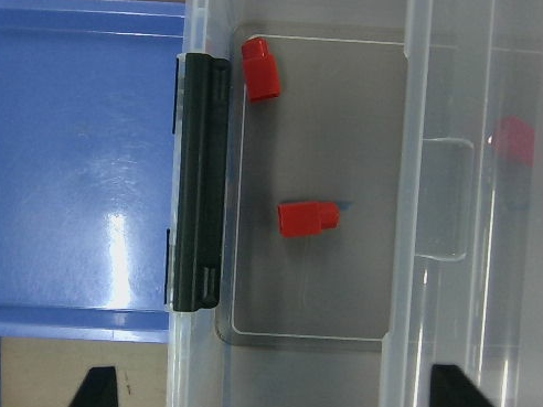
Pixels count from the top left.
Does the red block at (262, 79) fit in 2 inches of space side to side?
yes
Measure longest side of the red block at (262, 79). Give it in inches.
2.4 inches
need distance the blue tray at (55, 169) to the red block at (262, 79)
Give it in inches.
9.0 inches
